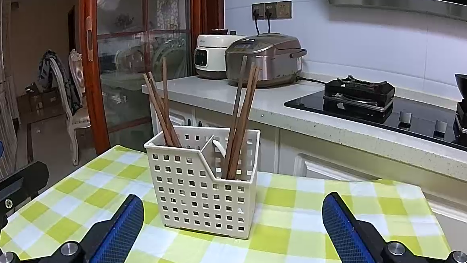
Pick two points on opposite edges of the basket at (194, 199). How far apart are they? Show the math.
Actual span ≈ 16.1 cm
Edges: (195, 230), (203, 127)
Span in the image = √((203 − 195)² + (230 − 127)²) = 103 px
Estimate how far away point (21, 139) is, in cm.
274.4
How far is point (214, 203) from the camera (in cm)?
33.6
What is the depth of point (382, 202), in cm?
41.0
